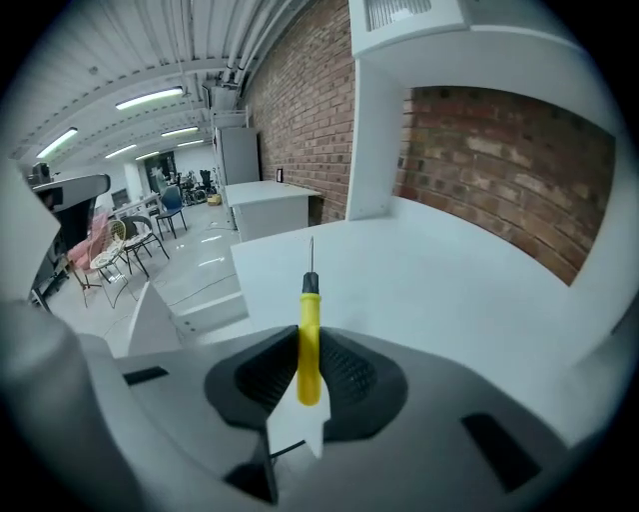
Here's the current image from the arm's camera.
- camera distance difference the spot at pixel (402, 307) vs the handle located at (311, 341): 4.1 in.
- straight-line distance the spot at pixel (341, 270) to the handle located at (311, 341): 7.4 in.
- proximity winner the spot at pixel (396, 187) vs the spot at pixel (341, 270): The spot at pixel (341, 270).
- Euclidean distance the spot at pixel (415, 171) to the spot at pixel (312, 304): 26.3 in.
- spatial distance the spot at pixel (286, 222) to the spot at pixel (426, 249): 33.5 in.
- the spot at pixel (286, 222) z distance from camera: 39.9 in.
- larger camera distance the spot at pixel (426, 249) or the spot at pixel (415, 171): The spot at pixel (415, 171).
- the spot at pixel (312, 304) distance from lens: 4.4 in.
